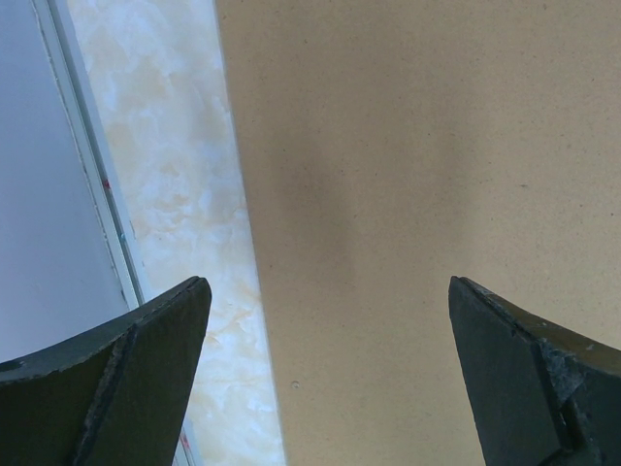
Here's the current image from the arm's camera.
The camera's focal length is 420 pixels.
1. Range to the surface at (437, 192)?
22.3 centimeters
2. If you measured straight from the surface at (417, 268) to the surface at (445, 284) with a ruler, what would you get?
1.8 centimeters
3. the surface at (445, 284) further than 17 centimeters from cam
yes
